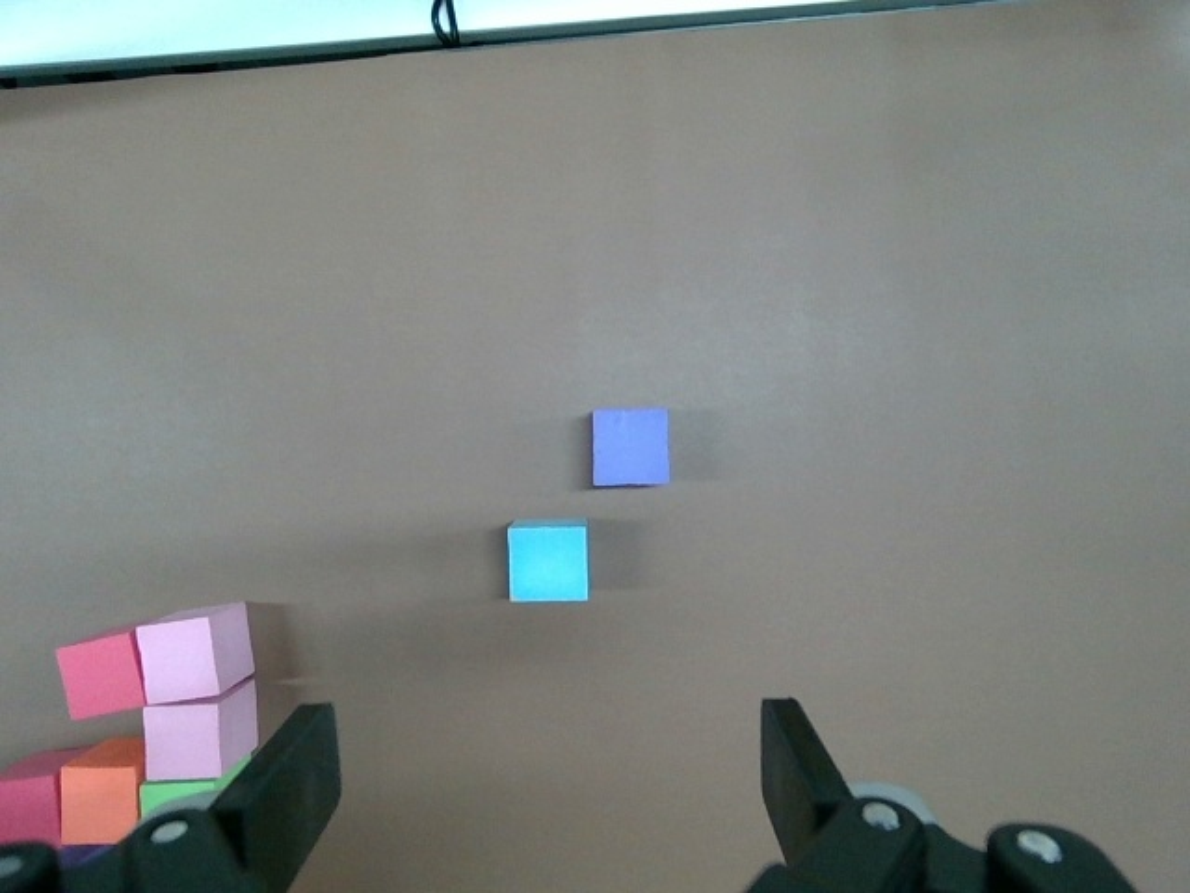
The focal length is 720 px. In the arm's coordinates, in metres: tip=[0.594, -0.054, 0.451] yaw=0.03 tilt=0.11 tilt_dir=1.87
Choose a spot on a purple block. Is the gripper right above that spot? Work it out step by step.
Purple block: pixel (629, 438)
Spot straight below the gripper: (597, 514)
Offset right in the picture: about 0.027 m
Offset up in the picture: about 0.065 m
Picture right, in the arm's axes = (cos(yaw), sin(yaw)) = (cos(0.03), sin(0.03)) = (1.000, 0.030)
Picture up, in the arm's axes = (-sin(yaw), cos(yaw)) = (-0.030, 1.000)
Move = offset right * picture right + offset up * picture up = 0.027 * (1.000, 0.030) + 0.065 * (-0.030, 1.000) = (0.025, 0.066) m
New position = tip + move = (0.594, -0.054) + (0.025, 0.066) = (0.619, 0.012) m
Length of the move = sqrt(0.025^2 + 0.066^2) = 0.071 m
Lined up (within 0.02 m)? 0.071 >= 0.02, so no
